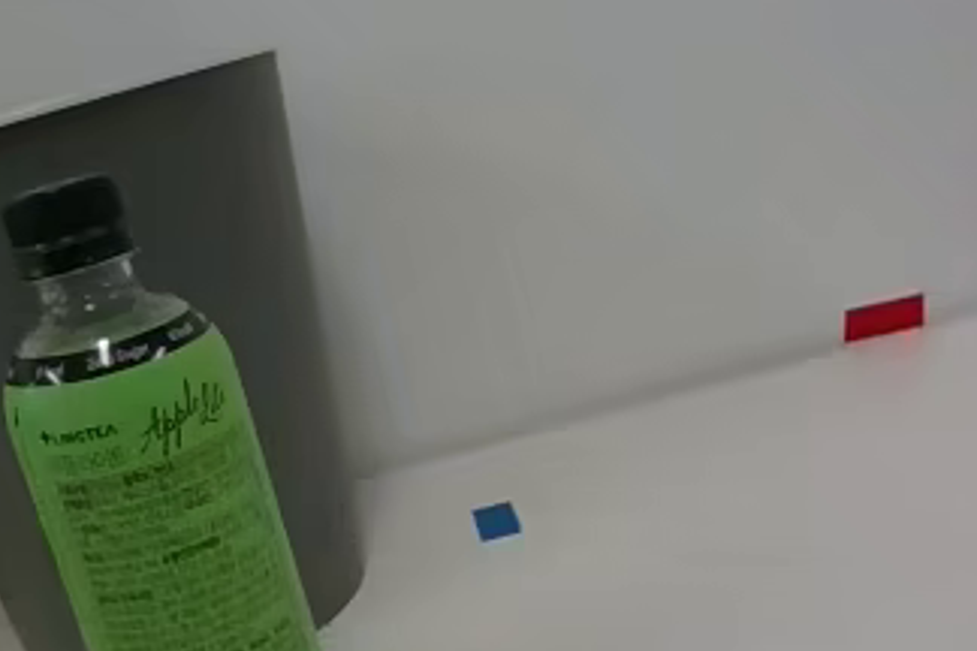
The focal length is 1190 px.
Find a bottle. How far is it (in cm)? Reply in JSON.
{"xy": [143, 453], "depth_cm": 29.6}
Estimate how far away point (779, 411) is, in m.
0.59
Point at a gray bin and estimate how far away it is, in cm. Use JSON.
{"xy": [212, 194], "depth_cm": 42.3}
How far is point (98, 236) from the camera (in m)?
0.30
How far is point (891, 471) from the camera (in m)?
0.50
